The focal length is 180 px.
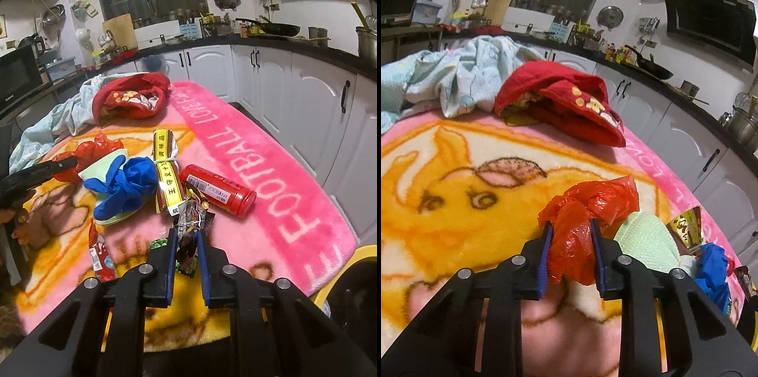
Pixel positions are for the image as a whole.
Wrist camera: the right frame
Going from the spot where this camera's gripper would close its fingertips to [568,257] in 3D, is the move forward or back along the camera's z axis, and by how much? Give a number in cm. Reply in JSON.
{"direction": "back", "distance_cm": 4.8}

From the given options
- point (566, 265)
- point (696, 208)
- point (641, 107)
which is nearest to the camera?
point (566, 265)

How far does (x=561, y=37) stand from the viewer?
135.2cm

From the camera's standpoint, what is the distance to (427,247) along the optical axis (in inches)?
4.15

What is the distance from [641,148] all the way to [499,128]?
0.318 meters

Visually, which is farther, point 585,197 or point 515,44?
point 515,44

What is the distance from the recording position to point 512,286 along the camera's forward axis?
62mm

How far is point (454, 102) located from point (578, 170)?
229mm

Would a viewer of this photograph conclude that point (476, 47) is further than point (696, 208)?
Yes

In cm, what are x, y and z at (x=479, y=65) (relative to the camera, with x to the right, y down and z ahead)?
(-16.3, -22.0, 23.4)

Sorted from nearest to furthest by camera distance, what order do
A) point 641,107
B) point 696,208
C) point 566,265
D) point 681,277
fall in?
point 681,277, point 566,265, point 696,208, point 641,107

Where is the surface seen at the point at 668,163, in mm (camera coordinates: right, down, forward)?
(523, -131, 831)

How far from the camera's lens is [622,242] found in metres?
0.144

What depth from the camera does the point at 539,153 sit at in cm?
24.2

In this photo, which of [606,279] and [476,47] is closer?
[606,279]

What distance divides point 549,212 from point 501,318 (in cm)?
8.5

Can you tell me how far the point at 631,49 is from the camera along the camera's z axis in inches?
34.89

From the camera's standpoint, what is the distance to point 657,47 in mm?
1201

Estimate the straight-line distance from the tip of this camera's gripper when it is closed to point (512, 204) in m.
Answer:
0.069

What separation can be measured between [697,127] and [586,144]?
70.9 cm

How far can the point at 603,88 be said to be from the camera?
297 mm

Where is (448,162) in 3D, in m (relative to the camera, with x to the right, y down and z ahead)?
(-0.142, -0.029, 0.172)

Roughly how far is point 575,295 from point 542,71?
29.4cm

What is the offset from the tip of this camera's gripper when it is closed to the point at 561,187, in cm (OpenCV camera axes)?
(-0.9, -3.3, 7.8)

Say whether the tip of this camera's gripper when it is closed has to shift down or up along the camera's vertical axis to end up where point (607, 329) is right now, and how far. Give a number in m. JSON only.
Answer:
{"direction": "down", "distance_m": 0.084}

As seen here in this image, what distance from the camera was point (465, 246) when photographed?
0.122 metres

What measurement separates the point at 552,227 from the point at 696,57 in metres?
1.747
